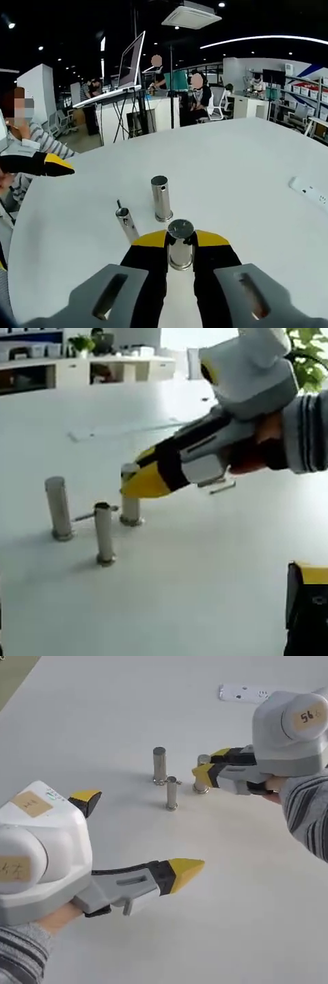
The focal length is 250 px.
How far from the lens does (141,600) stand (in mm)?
200

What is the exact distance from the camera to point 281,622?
0.182 m

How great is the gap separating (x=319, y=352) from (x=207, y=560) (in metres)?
0.821

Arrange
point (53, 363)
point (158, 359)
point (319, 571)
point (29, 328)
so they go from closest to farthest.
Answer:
1. point (319, 571)
2. point (53, 363)
3. point (158, 359)
4. point (29, 328)

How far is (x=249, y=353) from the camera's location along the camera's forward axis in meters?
0.164

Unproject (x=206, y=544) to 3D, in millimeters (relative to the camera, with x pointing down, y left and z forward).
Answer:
(56, -45, 264)

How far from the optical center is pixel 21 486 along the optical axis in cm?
31.4

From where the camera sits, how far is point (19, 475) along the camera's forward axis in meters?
0.336

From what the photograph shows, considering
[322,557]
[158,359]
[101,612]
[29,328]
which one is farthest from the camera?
[29,328]

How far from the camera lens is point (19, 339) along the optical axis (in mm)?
3664

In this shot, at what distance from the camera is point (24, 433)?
476 millimetres

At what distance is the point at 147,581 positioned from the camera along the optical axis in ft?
0.714

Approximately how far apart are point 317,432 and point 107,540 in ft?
0.645

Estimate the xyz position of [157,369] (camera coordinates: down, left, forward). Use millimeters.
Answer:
(-1639, 64, 3127)

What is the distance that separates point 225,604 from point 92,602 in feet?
0.364

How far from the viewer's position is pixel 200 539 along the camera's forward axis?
271mm

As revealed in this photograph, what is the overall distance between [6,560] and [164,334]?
466.1 centimetres

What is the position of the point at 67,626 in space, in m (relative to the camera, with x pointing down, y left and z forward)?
(0.107, 0.070, 0.167)

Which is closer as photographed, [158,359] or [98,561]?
[98,561]

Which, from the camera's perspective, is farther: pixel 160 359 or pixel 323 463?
pixel 160 359

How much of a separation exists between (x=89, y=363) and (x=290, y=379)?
2.896 m

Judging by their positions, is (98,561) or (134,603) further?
(98,561)

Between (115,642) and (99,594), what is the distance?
0.156ft
